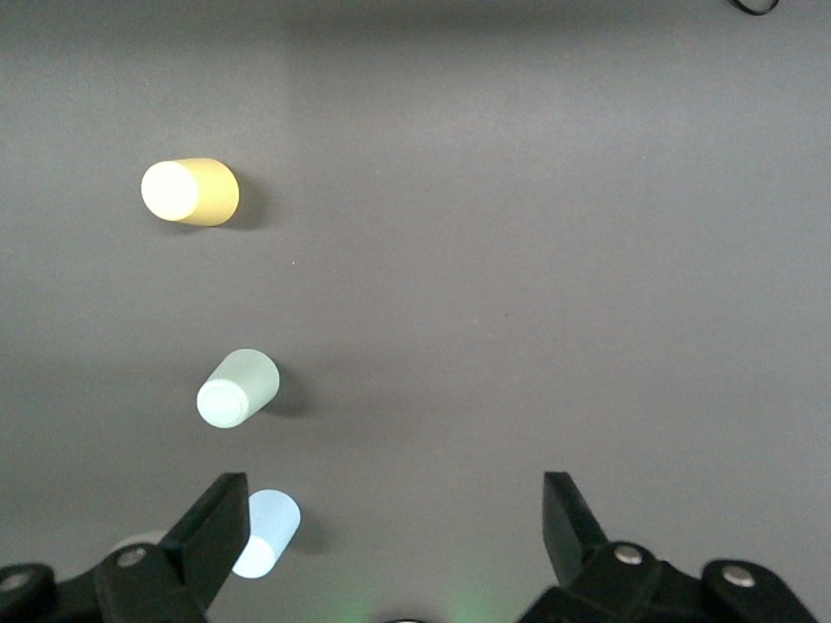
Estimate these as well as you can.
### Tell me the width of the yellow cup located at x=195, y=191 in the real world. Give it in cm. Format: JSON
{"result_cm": 6.5}

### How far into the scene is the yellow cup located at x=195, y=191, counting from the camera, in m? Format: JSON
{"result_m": 0.491}

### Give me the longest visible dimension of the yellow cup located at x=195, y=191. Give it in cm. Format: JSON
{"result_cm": 10.0}

